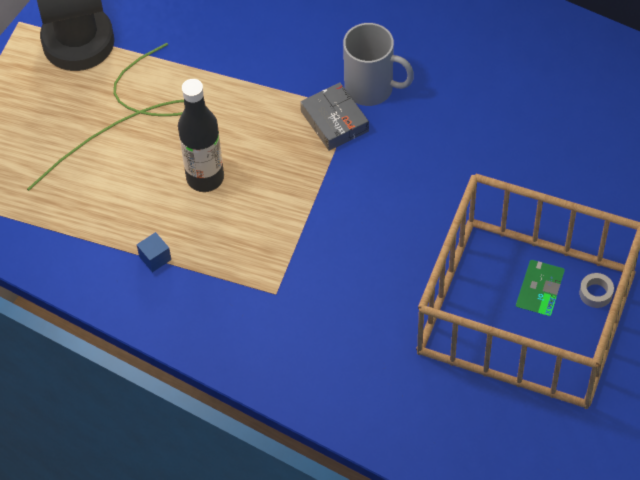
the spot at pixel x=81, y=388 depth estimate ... 8 ft
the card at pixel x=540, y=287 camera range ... 9 ft
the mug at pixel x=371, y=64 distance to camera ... 9 ft
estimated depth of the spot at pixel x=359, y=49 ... 9 ft
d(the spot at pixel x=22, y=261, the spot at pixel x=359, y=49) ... 2 ft
